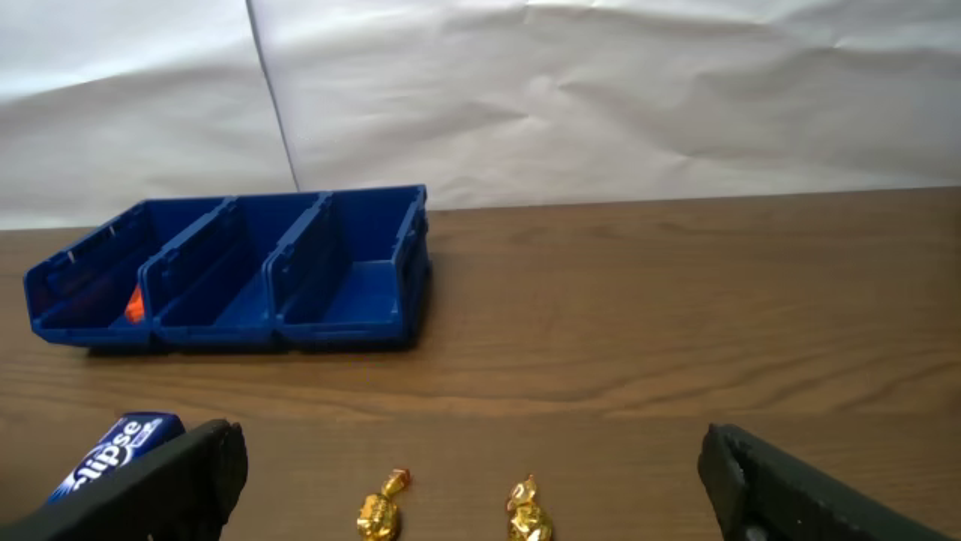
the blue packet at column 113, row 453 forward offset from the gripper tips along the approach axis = 12.2 cm
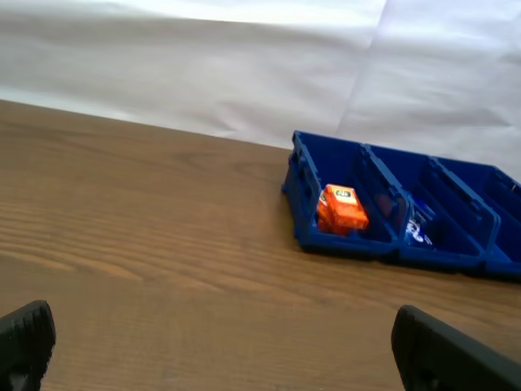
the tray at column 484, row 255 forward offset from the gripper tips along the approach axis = 25.4 cm
